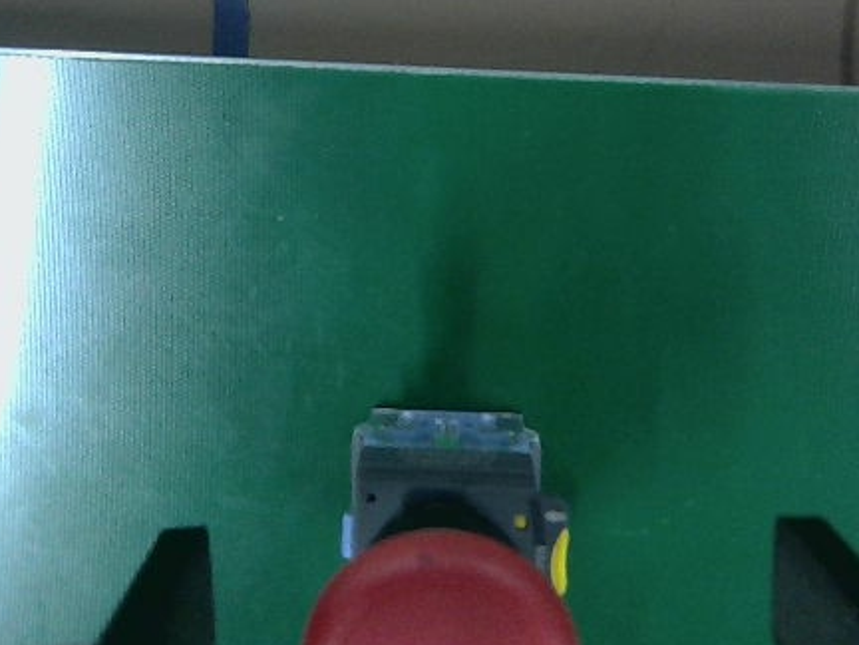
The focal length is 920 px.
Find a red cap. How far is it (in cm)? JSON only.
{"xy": [438, 606], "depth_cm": 13.9}
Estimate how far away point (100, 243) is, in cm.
19.4
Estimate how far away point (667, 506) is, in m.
0.195
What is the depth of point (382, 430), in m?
0.189
